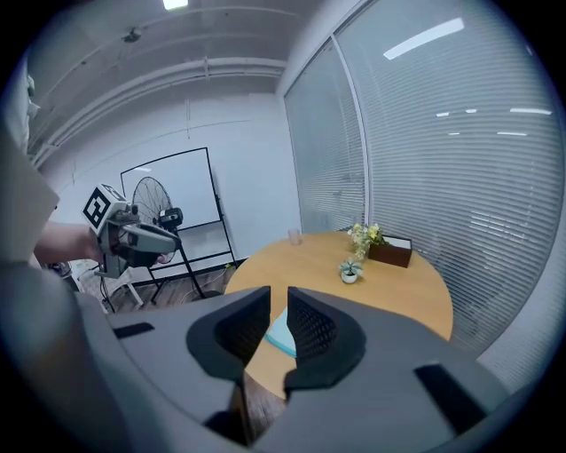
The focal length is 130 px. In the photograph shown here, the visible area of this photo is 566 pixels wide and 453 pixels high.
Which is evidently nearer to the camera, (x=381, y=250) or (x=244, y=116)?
(x=381, y=250)

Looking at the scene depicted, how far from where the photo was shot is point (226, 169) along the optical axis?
5.942 ft

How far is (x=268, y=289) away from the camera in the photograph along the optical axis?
109 millimetres

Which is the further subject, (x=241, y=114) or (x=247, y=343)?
(x=241, y=114)

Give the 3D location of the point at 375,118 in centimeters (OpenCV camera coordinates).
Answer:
(61.5, -70.9, 63.4)

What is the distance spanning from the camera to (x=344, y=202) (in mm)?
1154

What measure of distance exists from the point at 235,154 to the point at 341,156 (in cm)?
151.5

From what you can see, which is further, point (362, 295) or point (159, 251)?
point (362, 295)

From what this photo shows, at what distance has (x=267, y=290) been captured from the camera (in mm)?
106

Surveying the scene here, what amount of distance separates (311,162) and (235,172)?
1.125 metres

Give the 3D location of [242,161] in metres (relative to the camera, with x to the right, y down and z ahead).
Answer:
(-0.607, -0.983, 1.851)

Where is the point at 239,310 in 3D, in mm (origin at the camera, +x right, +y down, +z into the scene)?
(-26, 50, 71)

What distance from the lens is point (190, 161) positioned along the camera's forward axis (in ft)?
4.496

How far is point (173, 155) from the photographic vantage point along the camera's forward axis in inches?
50.07

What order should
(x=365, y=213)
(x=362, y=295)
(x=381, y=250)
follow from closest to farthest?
(x=362, y=295) < (x=381, y=250) < (x=365, y=213)

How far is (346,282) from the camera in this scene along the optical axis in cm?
49.9

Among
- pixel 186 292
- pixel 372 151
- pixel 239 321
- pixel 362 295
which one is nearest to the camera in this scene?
pixel 239 321

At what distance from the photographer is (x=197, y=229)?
184.5 cm

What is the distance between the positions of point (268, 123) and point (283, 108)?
13.19 inches

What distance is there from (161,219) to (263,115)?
2.072m

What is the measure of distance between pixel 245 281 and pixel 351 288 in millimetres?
481

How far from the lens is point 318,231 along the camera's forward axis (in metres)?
1.700

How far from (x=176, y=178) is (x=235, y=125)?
3.874 feet
